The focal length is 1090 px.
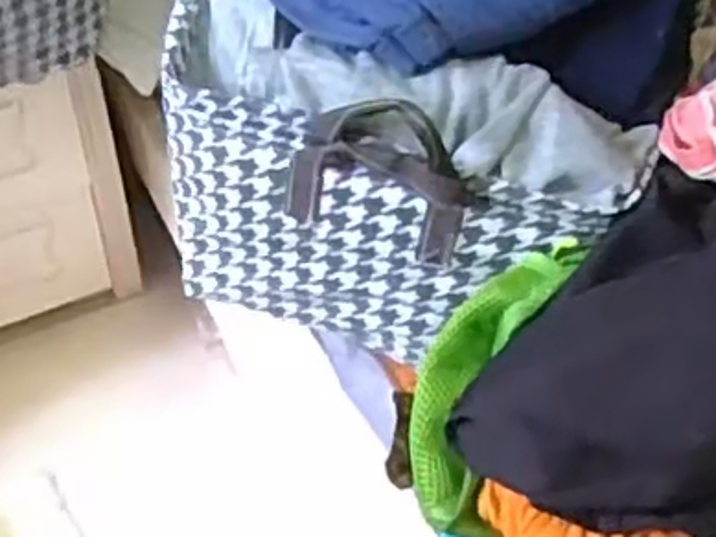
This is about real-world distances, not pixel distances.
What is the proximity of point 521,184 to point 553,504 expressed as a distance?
0.172 m

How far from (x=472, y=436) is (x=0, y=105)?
661 mm

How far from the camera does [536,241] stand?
61.6 cm

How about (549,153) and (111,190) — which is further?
(111,190)

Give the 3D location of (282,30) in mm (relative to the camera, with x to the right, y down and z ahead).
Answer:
(-46, -147, 663)

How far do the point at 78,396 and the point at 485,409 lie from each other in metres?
0.804

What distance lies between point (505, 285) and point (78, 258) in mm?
772

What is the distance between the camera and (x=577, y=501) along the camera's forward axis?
1.732 feet

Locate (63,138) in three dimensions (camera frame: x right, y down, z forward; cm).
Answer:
(-29.4, -13.0, 109.2)

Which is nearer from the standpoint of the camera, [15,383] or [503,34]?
[503,34]

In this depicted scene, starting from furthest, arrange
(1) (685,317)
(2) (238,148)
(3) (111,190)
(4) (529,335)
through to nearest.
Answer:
(3) (111,190)
(2) (238,148)
(4) (529,335)
(1) (685,317)

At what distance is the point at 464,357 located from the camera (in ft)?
2.016

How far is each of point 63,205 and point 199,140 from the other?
558mm

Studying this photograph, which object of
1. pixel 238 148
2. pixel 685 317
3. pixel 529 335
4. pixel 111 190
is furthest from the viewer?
pixel 111 190

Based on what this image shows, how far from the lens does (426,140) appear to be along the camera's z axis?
573mm

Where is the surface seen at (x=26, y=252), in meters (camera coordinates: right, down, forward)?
(-0.364, -0.018, 1.215)

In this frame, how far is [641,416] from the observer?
0.516m

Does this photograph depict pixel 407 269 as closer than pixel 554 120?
No

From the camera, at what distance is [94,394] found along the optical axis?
125.1 cm

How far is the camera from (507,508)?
570mm

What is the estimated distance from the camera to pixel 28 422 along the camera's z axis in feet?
4.065

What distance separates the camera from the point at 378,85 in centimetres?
59.8

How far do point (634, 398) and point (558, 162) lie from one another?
0.143m
